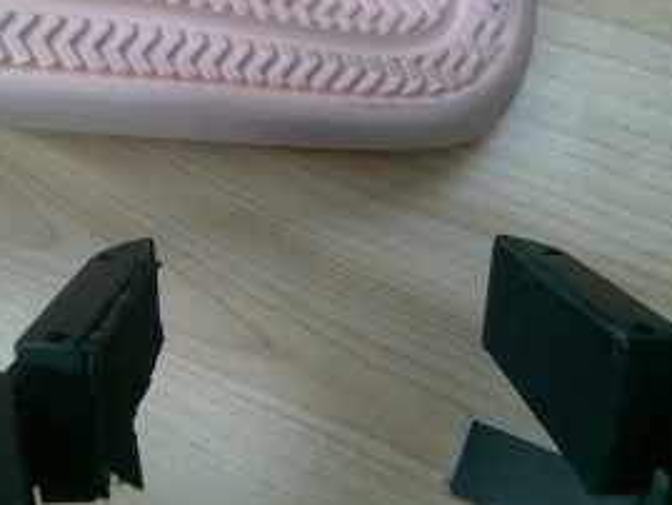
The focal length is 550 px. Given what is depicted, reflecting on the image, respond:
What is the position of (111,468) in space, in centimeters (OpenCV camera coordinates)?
(-3.0, 2.8, 6.9)

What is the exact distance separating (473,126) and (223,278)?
8.4 centimetres

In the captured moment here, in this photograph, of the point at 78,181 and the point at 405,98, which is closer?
the point at 405,98

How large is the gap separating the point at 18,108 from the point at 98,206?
0.213 ft

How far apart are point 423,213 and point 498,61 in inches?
1.84

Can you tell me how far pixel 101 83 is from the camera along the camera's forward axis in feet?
0.36

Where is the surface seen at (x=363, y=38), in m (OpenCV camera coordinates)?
(0.006, -0.052, 0.131)

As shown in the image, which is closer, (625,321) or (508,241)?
(625,321)

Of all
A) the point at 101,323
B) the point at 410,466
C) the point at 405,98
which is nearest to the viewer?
the point at 101,323

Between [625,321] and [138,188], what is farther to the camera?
[138,188]

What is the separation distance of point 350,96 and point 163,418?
108mm

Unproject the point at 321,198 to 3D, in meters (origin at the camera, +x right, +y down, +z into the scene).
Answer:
(-0.005, -0.017, 0.167)

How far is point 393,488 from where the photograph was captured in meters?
0.15

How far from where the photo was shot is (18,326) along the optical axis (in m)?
0.17

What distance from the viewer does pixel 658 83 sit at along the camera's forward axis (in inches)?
6.55

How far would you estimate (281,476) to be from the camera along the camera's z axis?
6.19 inches

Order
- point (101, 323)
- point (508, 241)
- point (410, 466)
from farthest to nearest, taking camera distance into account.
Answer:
point (410, 466) → point (508, 241) → point (101, 323)

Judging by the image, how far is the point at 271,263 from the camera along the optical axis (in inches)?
6.52

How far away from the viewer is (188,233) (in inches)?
6.62

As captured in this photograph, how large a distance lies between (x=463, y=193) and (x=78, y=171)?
0.407 ft

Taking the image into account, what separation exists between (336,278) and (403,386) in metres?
0.04

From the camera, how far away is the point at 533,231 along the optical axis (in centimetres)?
16.3

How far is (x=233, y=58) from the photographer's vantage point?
0.12 m
